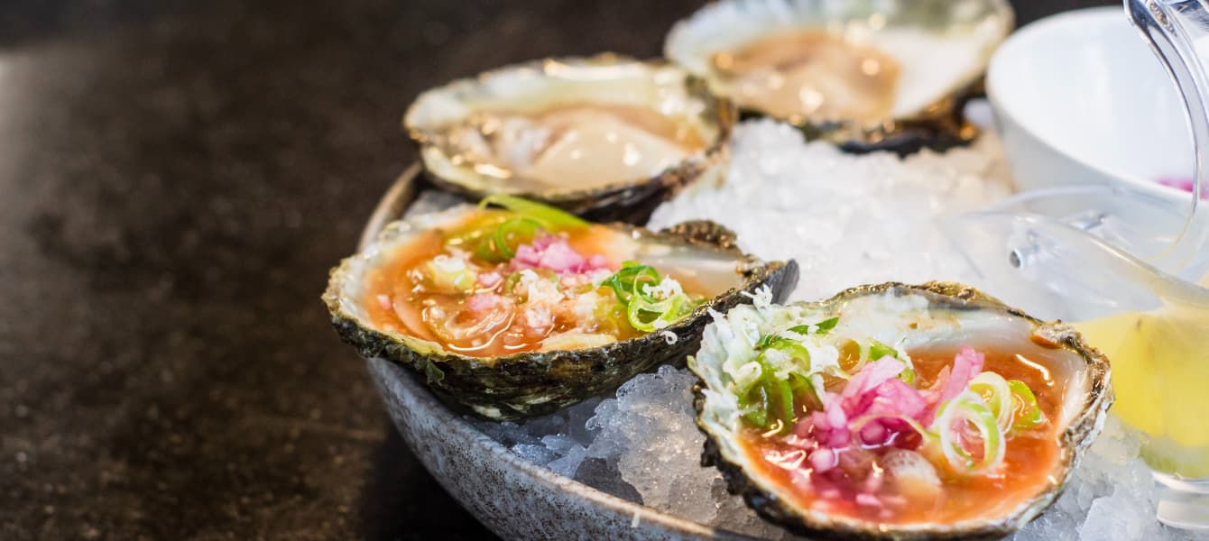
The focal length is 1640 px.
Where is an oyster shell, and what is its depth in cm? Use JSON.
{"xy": [551, 365], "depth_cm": 31.6}
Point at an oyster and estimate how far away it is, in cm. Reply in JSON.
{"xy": [537, 301], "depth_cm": 33.9}
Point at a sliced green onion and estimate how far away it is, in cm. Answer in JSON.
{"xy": [536, 213], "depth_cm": 36.8}
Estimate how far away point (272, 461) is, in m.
0.403
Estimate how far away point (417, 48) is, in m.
0.630
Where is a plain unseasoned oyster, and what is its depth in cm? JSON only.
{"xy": [573, 134], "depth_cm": 42.3}
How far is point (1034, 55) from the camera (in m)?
0.421
